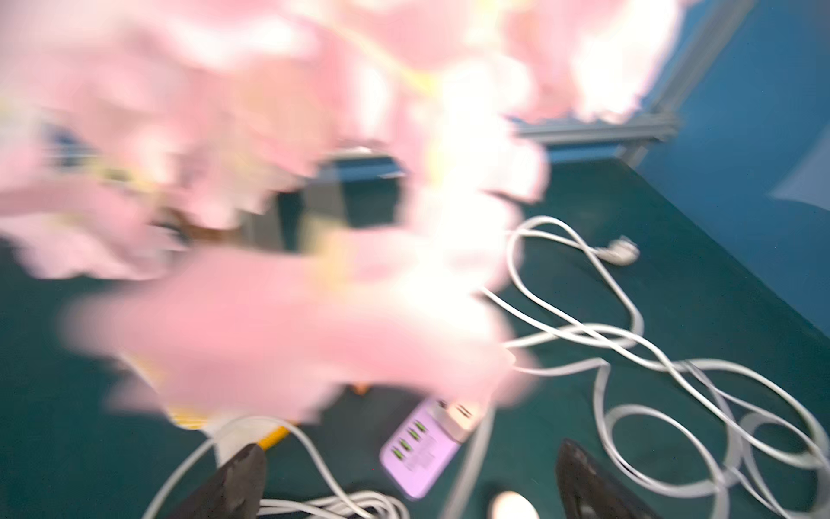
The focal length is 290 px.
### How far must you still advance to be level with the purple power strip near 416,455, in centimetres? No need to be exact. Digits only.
11

